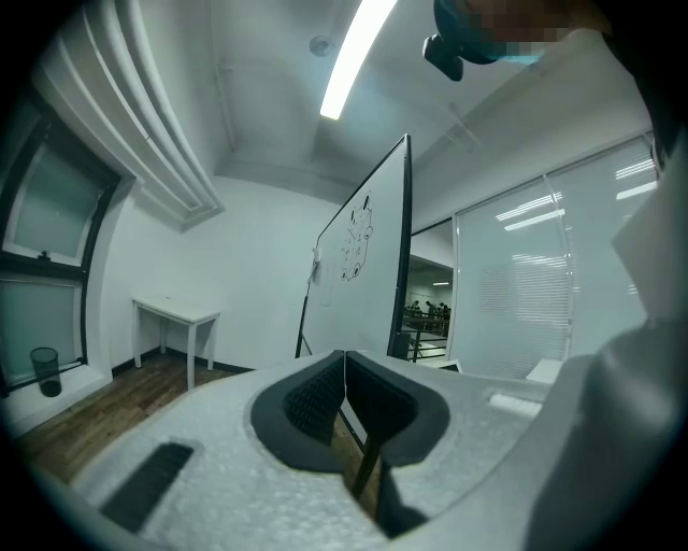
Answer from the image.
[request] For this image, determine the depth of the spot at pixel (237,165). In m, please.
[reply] 2.06
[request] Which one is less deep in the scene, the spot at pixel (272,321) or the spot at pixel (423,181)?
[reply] spot at pixel (272,321)
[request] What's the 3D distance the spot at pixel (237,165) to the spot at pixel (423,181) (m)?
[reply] 3.27
